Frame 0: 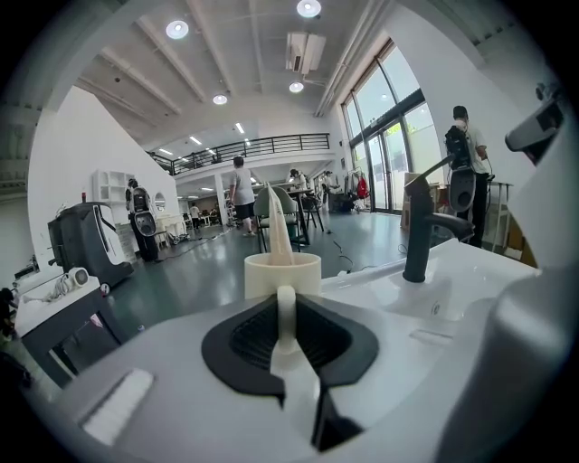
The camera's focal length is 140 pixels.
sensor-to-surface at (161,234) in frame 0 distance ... 9.0 ft
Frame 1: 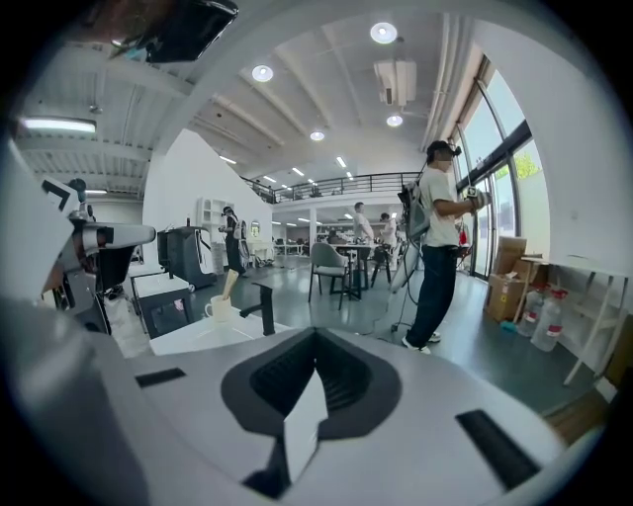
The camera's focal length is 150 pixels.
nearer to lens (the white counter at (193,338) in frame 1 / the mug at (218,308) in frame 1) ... The white counter
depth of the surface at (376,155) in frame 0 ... 11.3 ft
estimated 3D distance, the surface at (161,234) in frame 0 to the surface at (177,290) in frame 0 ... 9.2 ft
